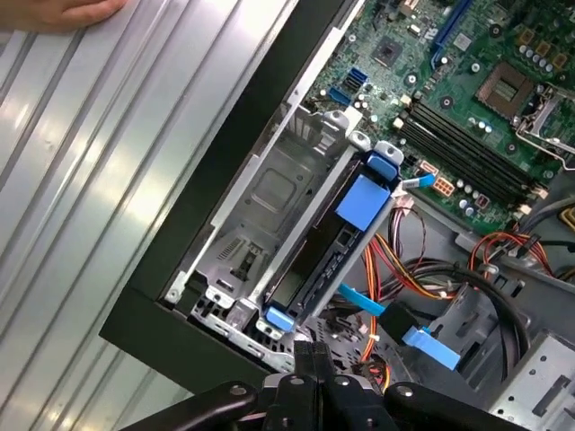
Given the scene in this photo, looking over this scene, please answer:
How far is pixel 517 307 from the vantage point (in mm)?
277

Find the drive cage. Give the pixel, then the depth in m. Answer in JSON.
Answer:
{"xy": [269, 193], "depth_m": 0.353}

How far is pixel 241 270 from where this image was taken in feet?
0.84

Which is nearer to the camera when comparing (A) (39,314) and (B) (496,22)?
(B) (496,22)

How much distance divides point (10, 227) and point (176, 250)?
294mm

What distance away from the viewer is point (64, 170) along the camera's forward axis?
14.20 inches

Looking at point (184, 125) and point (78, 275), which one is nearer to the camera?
point (184, 125)

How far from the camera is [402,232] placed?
1.150 feet

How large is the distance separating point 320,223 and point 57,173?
0.995 feet

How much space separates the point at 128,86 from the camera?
1.144 ft

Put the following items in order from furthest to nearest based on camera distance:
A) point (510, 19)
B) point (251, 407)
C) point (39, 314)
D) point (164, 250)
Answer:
point (39, 314)
point (510, 19)
point (164, 250)
point (251, 407)

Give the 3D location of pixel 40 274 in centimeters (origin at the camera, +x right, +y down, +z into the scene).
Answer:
(-26.4, 5.8, 37.6)

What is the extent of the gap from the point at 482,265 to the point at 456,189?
0.244ft

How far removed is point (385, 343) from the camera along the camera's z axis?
0.37 m

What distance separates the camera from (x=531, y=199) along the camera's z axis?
31.3cm

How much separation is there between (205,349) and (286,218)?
181mm

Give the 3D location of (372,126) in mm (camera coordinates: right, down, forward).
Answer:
(79, -87, 328)

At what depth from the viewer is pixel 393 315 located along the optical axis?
0.519ft

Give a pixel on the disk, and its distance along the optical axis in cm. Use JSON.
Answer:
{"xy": [319, 260], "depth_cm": 20.8}
